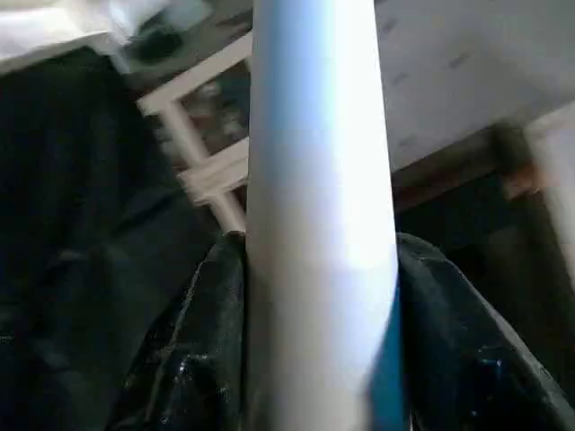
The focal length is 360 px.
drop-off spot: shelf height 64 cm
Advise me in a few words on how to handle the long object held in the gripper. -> Grip it gently but firmly.
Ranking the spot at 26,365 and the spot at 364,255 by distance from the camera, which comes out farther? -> I'd go with the spot at 26,365.
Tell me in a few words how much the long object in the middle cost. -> Can't tell from a photo.
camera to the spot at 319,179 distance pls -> Somewhere near 9.1 cm.
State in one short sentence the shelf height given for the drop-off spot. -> The shelf height given is 64 cm.
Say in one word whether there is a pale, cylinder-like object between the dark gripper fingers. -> Yes
